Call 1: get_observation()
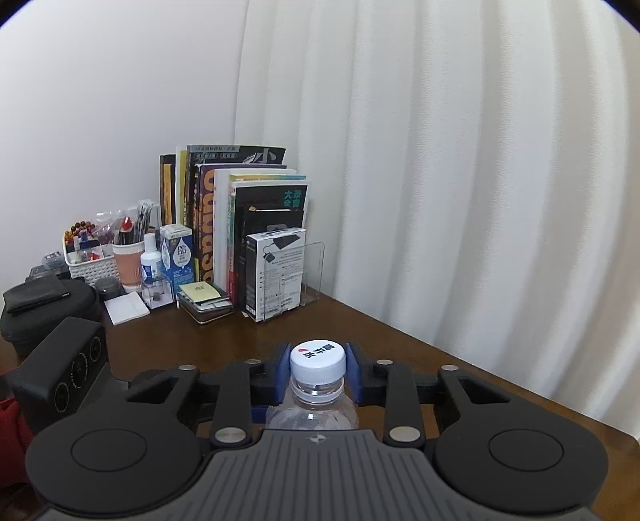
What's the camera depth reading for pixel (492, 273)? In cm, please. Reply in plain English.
It's about 40.0 cm away.
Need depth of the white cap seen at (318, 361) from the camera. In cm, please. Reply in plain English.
Approximately 12.4 cm.
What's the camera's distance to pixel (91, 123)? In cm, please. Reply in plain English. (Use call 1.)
That's 50.3 cm.
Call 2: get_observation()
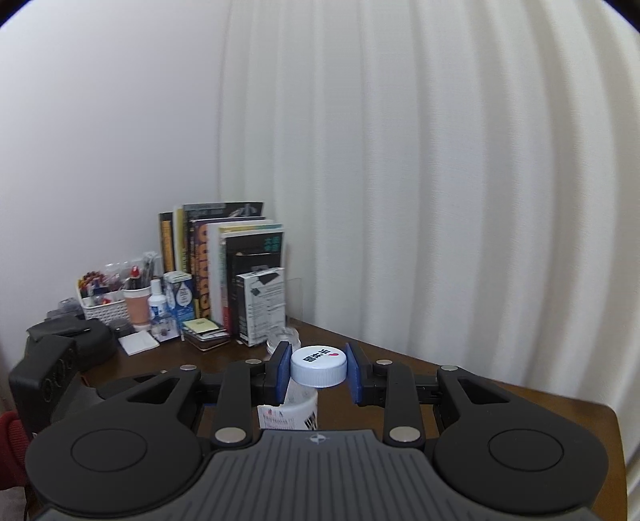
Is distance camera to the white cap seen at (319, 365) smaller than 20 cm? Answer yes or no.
yes
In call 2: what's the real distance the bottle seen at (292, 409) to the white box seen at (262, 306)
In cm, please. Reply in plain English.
That's roughly 35.9 cm.
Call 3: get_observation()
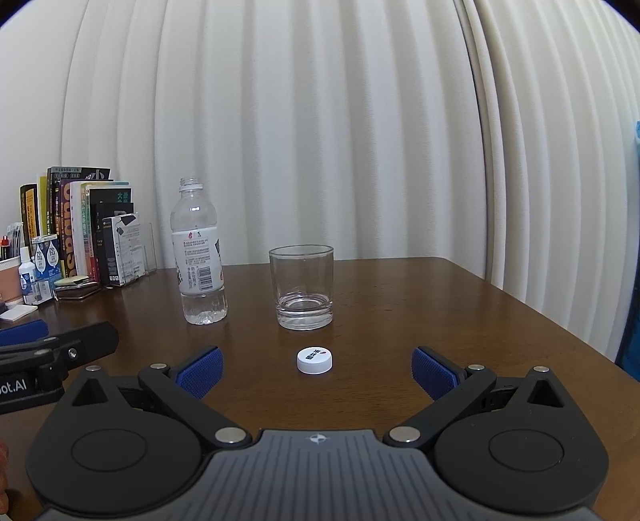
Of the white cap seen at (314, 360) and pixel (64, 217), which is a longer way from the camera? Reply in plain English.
Pixel (64, 217) is more distant.
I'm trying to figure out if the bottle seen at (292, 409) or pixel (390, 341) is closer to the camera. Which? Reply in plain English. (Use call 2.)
Should be the bottle seen at (292, 409).
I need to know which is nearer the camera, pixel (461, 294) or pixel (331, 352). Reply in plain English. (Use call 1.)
That would be pixel (331, 352).
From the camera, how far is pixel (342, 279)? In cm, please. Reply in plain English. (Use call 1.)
I'd estimate 58.9 cm.
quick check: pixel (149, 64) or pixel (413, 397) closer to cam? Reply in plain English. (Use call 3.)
Pixel (413, 397) is closest.
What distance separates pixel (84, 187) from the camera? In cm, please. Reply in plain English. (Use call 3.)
49.7 cm from the camera.
